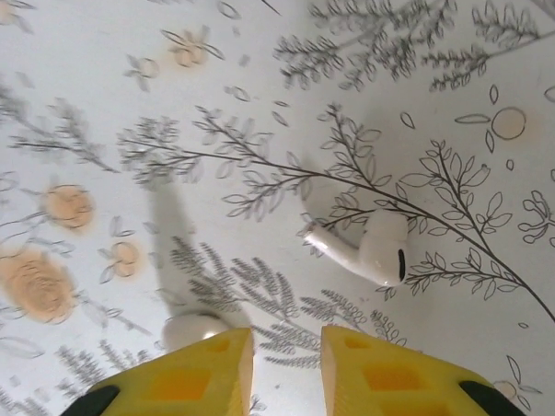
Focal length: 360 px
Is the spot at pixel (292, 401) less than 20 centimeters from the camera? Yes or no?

Yes.

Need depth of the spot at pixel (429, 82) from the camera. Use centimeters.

10.1 centimeters.

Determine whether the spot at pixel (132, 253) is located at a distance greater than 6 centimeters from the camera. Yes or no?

Yes.

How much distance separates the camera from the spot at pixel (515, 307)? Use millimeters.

113 millimeters.

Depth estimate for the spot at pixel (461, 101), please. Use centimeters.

10.1 centimeters.

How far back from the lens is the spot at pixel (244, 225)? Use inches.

4.7 inches.

